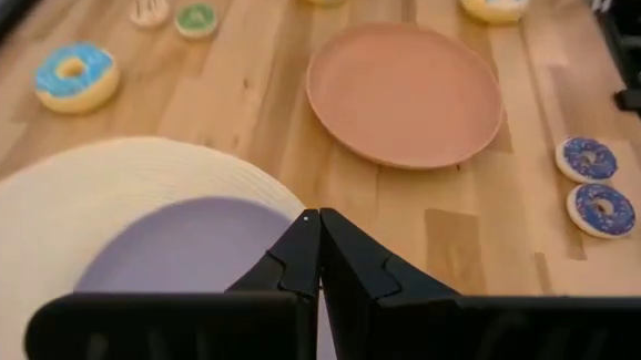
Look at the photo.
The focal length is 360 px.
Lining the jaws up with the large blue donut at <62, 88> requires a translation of 23.2 cm left and 0.7 cm up.
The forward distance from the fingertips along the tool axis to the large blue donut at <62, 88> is 25.6 cm.
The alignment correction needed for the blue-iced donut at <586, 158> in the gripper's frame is 26.7 cm right and 5.3 cm down.
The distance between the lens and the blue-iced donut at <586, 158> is 33.2 cm.
